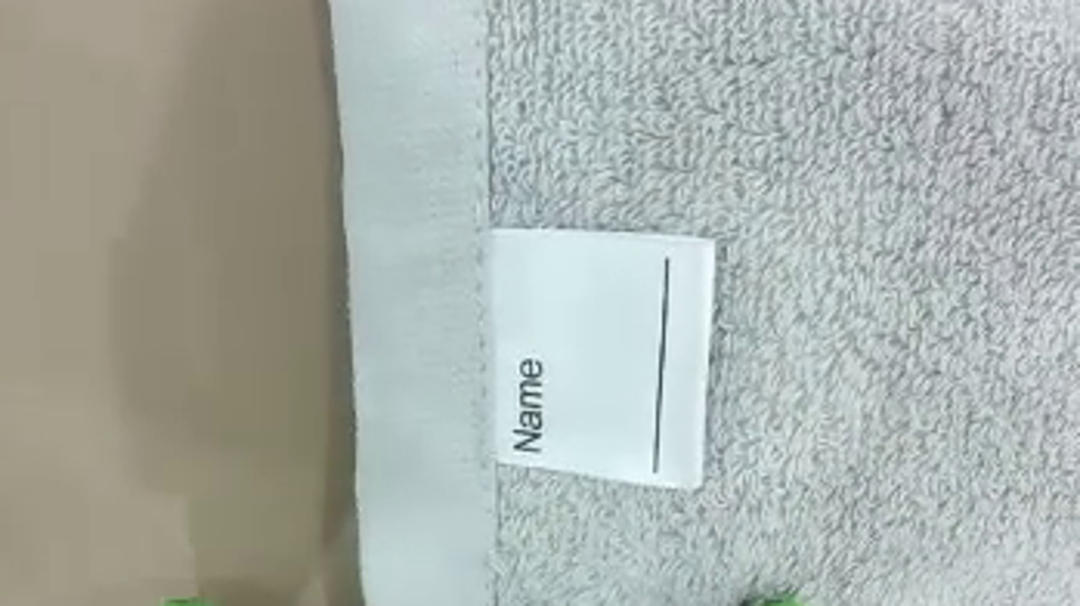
Estimate the white label's real width, not how big it looks in the image.
=> 2.7 centimetres.
At what distance from the camera does the white label appear?
=> 13.8 centimetres.
